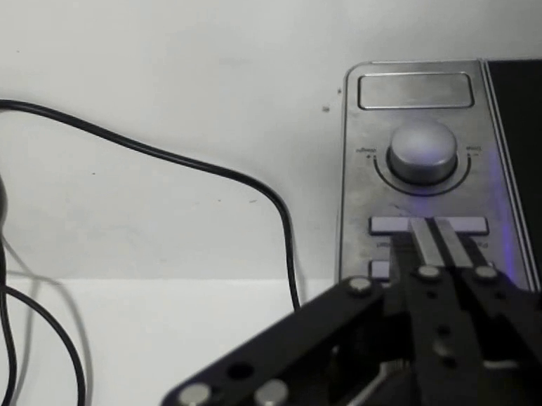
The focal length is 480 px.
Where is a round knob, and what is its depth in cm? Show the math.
Location: (423, 147)
Edges: (387, 153), (457, 153)
Size in pixels = 457 - 387 = 70 px
Physical size ≈ 3.1 cm
Depth = focal length · physical size / size in pixels = 480 · 3.1 / 70 = 21.3 cm
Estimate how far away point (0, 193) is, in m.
0.418
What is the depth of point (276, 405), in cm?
8.4
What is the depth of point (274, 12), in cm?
26.7
